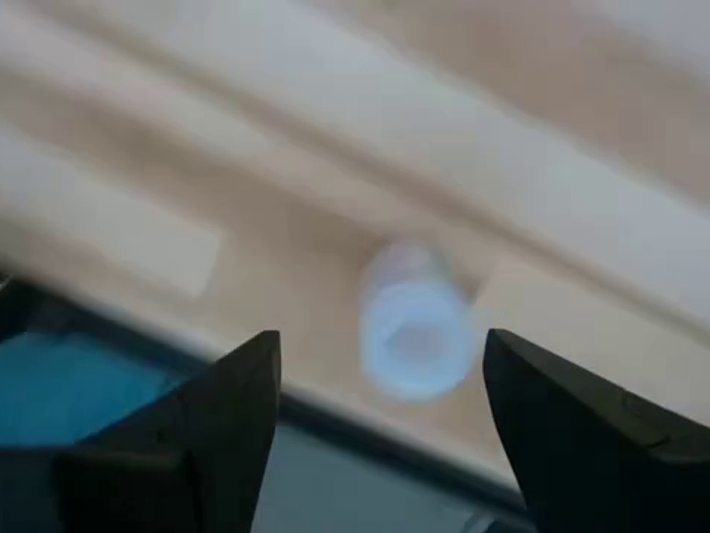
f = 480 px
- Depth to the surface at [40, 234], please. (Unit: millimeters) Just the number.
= 192
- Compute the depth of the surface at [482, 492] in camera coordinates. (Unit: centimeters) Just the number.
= 23.7
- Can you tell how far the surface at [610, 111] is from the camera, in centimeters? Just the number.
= 17.5
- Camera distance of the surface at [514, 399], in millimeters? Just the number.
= 91
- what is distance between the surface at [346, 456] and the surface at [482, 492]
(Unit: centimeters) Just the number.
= 7.1
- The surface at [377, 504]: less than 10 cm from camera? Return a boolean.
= false
